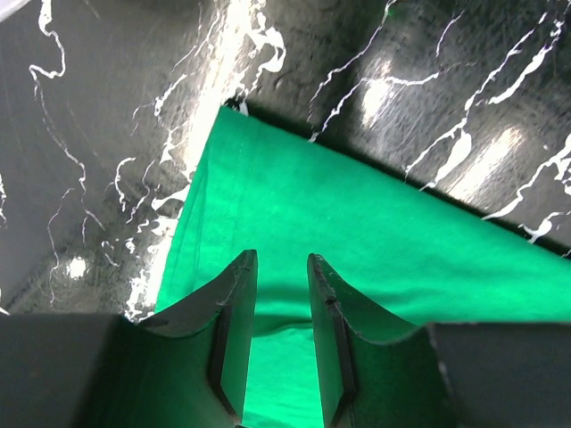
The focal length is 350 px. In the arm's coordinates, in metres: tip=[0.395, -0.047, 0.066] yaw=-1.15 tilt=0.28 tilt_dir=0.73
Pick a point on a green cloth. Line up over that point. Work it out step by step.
Green cloth: pixel (274, 193)
Where the gripper would land: (291, 202)
Offset right in the image ≈ -0.010 m
Offset up in the image ≈ 0.005 m
Image right, in the arm's axes = (cos(yaw), sin(yaw)) = (cos(-1.15), sin(-1.15)) = (0.408, -0.913)
Image up, in the arm's axes = (-sin(yaw), cos(yaw)) = (0.913, 0.408)
Move = offset right * image right + offset up * image up = -0.010 * (0.408, -0.913) + 0.005 * (0.913, 0.408) = (0.000, 0.011) m
New position = tip + move = (0.395, -0.047) + (0.000, 0.011) = (0.395, -0.036) m
Length of the move = sqrt(0.000^2 + 0.011^2) = 0.011 m
Already lined up (within 0.02 m)? 0.011 < 0.02, so yes
